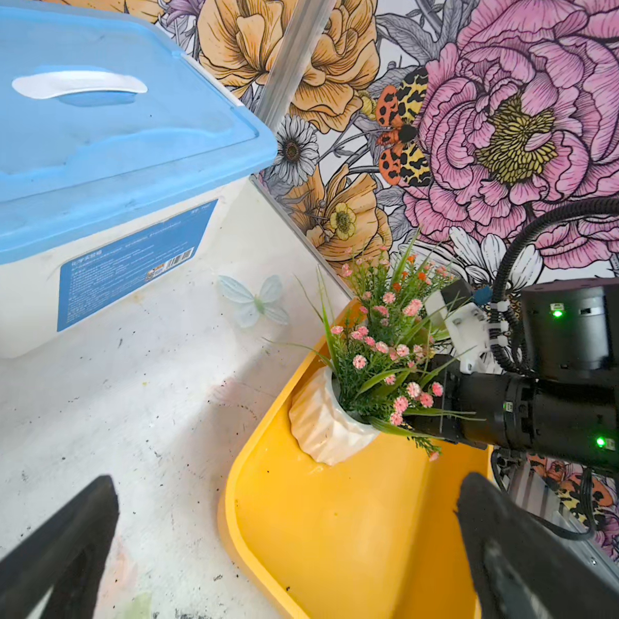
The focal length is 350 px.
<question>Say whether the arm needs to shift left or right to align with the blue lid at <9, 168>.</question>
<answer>The answer is left.</answer>
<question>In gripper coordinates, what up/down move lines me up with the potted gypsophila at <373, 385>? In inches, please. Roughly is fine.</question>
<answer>Shift 5 inches down.</answer>
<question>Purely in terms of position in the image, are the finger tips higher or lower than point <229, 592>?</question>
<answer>The finger tips are higher in the image.</answer>
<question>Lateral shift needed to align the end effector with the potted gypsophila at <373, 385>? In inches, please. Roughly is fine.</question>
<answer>It's 3 inches to the right.</answer>
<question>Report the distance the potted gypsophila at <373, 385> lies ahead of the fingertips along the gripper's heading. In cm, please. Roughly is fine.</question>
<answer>Approx. 19 centimeters.</answer>
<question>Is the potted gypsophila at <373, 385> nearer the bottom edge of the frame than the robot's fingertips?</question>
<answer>No.</answer>
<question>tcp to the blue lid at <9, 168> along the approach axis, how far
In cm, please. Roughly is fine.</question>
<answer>Roughly 16 centimeters ahead of the tips.</answer>
